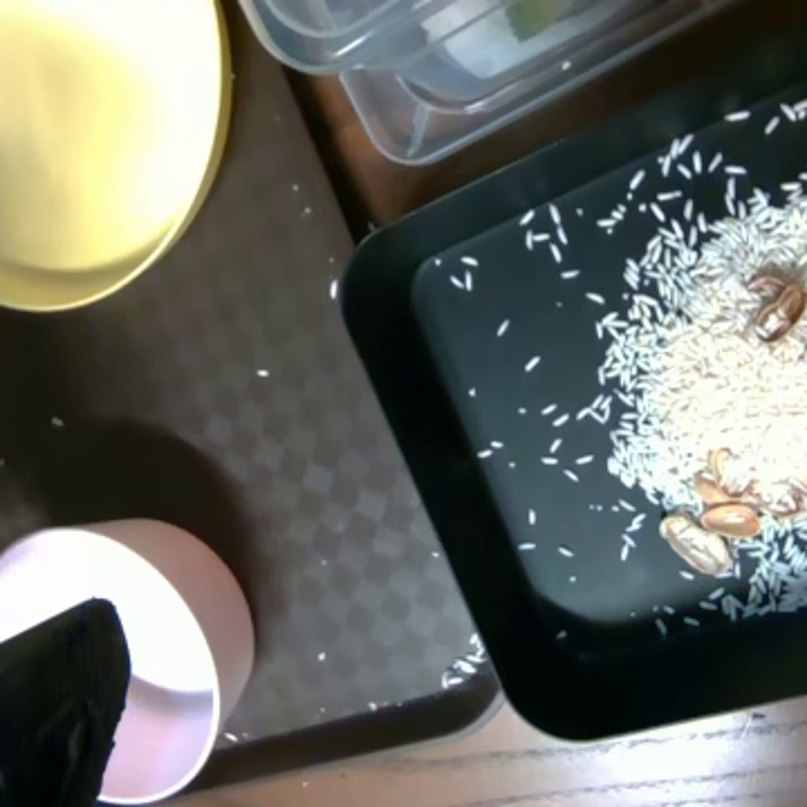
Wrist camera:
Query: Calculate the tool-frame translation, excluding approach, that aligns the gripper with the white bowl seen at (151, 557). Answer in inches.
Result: left 5.3 in / down 4.4 in
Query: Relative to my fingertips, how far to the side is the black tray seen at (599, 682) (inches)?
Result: right 1.8 in
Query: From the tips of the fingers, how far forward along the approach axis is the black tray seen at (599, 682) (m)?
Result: 0.134 m
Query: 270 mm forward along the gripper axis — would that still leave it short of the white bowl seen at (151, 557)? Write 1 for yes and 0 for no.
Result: 0
